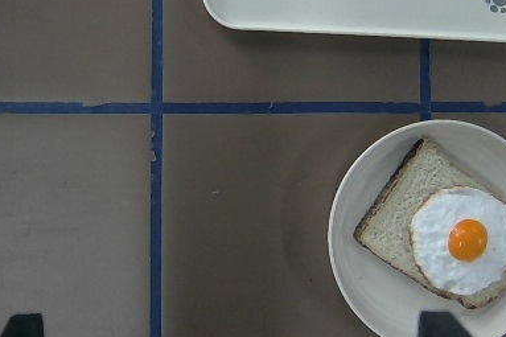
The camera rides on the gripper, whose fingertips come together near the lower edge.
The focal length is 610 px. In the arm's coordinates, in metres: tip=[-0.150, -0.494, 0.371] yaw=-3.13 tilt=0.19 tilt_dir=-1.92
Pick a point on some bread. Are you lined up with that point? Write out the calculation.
Bread: pixel (426, 172)
Spot straight below the gripper: (168, 203)
Error right in the picture ≈ 0.220 m
Error up in the picture ≈ 0.023 m
Picture right, in the arm's axes = (cos(yaw), sin(yaw)) = (cos(-3.13), sin(-3.13)) = (-1.000, -0.012)
Picture up, in the arm's axes = (-sin(yaw), cos(yaw)) = (0.012, -1.000)
Move = error right × picture right + error up × picture up = 0.220 × (-1.000, -0.012) + 0.023 × (0.012, -1.000) = (-0.220, -0.026) m
Target = tip + move = (-0.150, -0.494) + (-0.220, -0.026) = (-0.370, -0.520) m
Distance to move = √((-0.220)² + (-0.026)²) = 0.222 m
Lined up (within 0.02 m)? 0.222 ≥ 0.02, so no
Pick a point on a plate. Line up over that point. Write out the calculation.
Plate: pixel (383, 298)
Spot straight below the gripper: (168, 203)
Error right in the picture ≈ 0.185 m
Error up in the picture ≈ -0.085 m
Picture right, in the arm's axes = (cos(yaw), sin(yaw)) = (cos(-3.13), sin(-3.13)) = (-1.000, -0.012)
Picture up, in the arm's axes = (-sin(yaw), cos(yaw)) = (0.012, -1.000)
Move = error right × picture right + error up × picture up = 0.185 × (-1.000, -0.012) + (-0.085) × (0.012, -1.000) = (-0.186, 0.083) m
Target = tip + move = (-0.150, -0.494) + (-0.186, 0.083) = (-0.336, -0.411) m
Distance to move = √((-0.186)² + 0.083²) = 0.204 m
Lined up before the move (within 0.02 m)? 0.204 ≥ 0.02, so no
